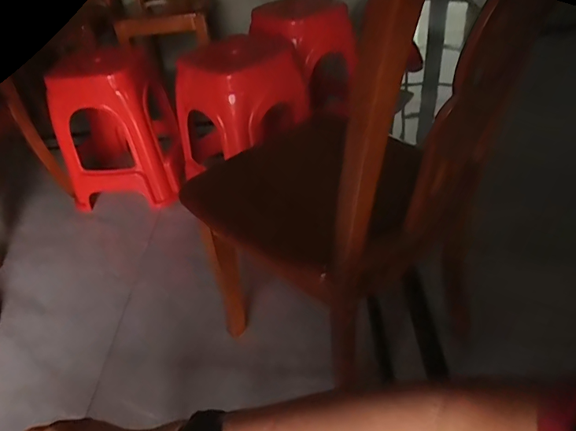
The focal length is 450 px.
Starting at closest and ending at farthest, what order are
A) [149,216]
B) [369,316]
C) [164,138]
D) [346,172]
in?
[346,172], [369,316], [149,216], [164,138]

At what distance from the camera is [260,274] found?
1115 millimetres

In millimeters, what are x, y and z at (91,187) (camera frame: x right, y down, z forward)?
(-635, -90, 1465)

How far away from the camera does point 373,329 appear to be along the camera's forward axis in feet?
3.547

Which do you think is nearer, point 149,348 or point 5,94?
point 149,348

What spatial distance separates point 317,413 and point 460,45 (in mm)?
385

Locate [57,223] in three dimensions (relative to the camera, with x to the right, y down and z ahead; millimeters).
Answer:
(-775, 28, 1520)

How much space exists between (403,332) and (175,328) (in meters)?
0.567

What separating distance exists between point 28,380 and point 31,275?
0.365 meters

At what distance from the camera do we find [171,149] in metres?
1.685

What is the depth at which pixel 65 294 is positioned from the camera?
121.8 centimetres

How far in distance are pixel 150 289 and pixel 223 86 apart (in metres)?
0.568

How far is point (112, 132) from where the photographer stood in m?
1.669

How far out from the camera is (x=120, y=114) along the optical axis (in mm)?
1318

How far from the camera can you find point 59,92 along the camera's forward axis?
1.296 meters

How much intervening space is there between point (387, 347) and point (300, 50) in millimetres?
869

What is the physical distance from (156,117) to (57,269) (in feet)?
2.103

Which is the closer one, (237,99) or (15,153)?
(237,99)

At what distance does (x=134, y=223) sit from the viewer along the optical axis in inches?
59.79

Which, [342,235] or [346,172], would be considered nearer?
[346,172]

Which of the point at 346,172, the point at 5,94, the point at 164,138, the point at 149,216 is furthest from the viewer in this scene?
the point at 164,138

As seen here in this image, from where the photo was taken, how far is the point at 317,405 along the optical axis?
34.9cm

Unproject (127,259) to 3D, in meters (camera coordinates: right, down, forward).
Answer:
(-0.557, 0.154, 1.568)
